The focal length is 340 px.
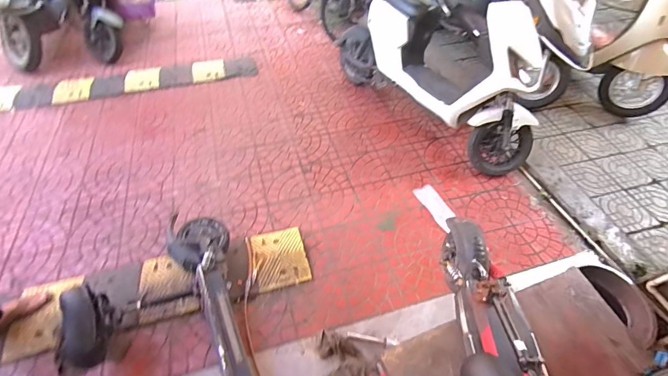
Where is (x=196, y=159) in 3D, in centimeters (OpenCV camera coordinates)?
(-85.2, -17.7, 207.2)

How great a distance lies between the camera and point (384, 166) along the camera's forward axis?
2046 mm

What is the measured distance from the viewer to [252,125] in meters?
2.278

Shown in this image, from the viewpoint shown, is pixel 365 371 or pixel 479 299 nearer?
pixel 479 299

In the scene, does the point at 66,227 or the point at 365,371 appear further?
the point at 66,227

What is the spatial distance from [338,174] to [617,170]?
1.647 metres

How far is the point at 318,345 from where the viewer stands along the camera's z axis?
136.5 cm

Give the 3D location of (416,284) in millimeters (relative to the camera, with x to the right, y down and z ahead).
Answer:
(384, 448, 1559)

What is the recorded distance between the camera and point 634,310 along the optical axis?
1421 mm

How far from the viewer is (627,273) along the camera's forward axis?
1.566m

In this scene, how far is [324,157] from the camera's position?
6.913 ft

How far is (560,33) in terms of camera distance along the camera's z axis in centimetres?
203.3

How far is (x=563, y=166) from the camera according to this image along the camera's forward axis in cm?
197.8

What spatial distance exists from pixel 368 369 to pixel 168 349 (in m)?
0.788

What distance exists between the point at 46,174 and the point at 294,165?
1.442 metres

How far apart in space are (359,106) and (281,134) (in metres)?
0.622

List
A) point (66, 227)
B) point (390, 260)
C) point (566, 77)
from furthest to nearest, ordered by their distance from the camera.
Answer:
point (566, 77), point (66, 227), point (390, 260)

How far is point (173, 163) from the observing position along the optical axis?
2011 mm

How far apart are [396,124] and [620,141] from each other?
1416 millimetres

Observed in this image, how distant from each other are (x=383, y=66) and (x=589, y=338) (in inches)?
72.22

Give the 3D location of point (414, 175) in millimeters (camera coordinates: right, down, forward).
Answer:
(481, -76, 2017)

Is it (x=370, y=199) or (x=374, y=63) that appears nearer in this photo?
(x=370, y=199)

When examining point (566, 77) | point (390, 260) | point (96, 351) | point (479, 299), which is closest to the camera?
point (479, 299)
